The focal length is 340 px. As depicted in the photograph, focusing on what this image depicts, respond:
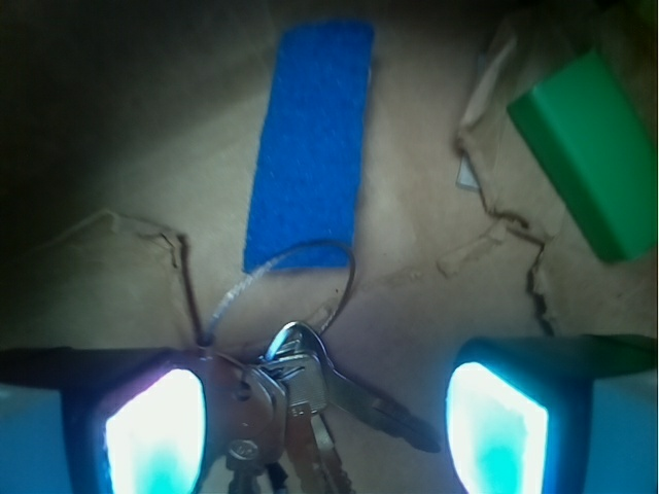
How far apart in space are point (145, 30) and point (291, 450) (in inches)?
4.95

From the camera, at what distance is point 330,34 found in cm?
9.0

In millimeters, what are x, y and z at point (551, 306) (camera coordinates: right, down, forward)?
(77, 18, 106)

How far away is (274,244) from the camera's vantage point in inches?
3.50

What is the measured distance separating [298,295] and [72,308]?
0.233 feet

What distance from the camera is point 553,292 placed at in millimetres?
107

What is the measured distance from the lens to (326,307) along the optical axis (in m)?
0.108

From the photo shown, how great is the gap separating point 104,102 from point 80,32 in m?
0.020

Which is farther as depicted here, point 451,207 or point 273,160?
point 451,207

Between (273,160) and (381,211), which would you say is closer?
(273,160)

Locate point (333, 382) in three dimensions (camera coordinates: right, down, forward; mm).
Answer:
(6, 40, 104)

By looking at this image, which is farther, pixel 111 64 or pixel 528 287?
pixel 528 287

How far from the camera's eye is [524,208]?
0.353 feet

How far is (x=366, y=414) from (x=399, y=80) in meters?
0.108

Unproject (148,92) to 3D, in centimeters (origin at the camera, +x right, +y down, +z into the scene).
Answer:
(-4.8, -4.7, 9.7)

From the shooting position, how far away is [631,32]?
3.54 inches

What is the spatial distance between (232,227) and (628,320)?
0.138m

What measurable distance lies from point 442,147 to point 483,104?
18mm

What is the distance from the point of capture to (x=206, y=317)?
10.5 cm

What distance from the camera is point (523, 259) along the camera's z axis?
4.26 inches

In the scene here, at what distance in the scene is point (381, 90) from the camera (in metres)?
0.109
